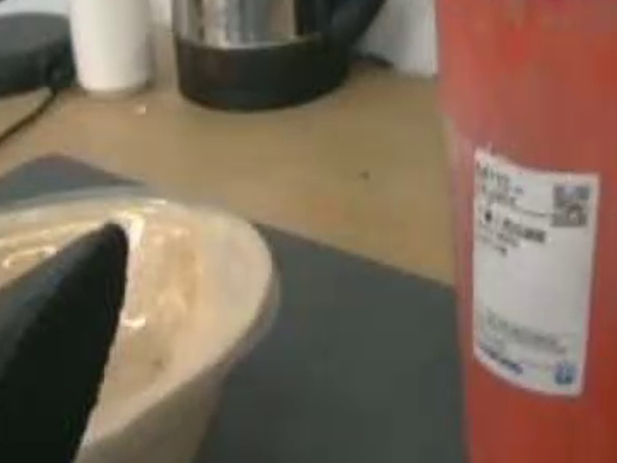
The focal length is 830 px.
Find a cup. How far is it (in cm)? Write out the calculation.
Position in the image: (110, 4)
Edge pixels: (69, 16), (149, 10)
Size in the image = sqrt((149 - 69)^2 + (16 - 10)^2) = 80 px
Physical size ≈ 6.7 cm
Distance from the camera = focal length * physical size / size in the image = 830 * 6.7 / 80 = 69.5 cm
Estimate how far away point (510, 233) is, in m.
0.255
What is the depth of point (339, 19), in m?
0.696
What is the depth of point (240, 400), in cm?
39.2
